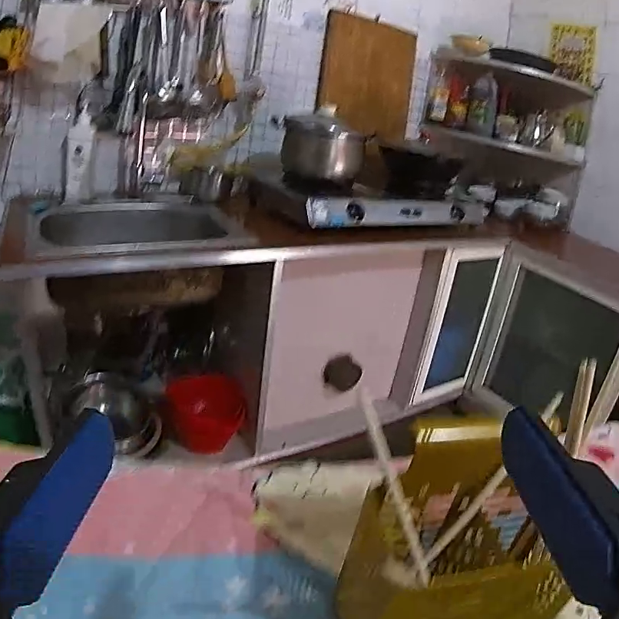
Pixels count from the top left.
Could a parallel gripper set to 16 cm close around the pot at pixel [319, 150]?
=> no
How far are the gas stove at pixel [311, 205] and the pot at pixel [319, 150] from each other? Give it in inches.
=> Close to 7.5 in.
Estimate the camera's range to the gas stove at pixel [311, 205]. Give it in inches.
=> It's 45.8 in away.
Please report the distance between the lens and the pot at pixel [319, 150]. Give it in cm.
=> Estimated at 125.1 cm.
